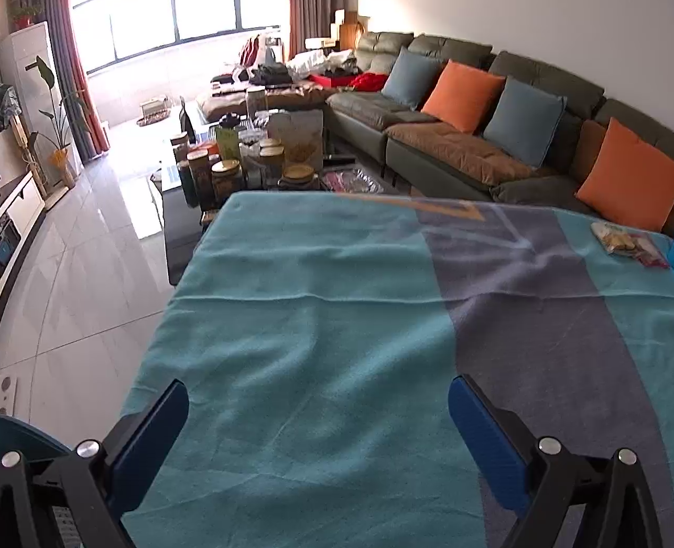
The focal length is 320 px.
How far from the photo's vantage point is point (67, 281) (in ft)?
4.079

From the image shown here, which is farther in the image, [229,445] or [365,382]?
[365,382]

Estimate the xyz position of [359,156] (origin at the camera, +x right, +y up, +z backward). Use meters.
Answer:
(0.146, 0.722, -1.895)

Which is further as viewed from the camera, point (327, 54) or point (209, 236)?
point (327, 54)

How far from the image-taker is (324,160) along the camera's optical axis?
106.1 cm

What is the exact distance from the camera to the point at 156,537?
94mm

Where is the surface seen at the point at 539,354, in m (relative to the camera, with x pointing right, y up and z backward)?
(0.134, -0.051, -0.177)

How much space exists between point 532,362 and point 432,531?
0.120 m

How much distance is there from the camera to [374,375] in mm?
167

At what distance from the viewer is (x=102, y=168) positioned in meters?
2.330

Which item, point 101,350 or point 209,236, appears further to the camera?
point 101,350

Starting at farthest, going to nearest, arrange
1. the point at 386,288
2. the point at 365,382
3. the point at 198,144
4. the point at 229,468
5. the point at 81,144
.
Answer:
1. the point at 81,144
2. the point at 198,144
3. the point at 386,288
4. the point at 365,382
5. the point at 229,468

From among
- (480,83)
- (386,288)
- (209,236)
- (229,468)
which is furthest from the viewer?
(480,83)

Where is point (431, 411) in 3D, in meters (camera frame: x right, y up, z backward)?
(0.050, -0.071, -0.153)

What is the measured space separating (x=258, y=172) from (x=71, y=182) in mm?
2541

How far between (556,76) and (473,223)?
1.655 metres

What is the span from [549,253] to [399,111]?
174.1cm

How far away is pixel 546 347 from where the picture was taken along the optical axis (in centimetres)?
18.1

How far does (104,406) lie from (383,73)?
104.69 inches

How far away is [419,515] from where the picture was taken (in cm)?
11.4

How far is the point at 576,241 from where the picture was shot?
0.270 m

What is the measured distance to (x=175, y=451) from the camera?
0.425ft

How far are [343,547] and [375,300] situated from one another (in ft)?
0.481
